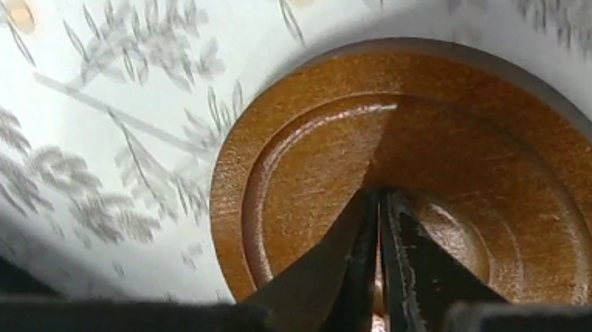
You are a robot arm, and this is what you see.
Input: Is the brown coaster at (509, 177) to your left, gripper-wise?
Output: no
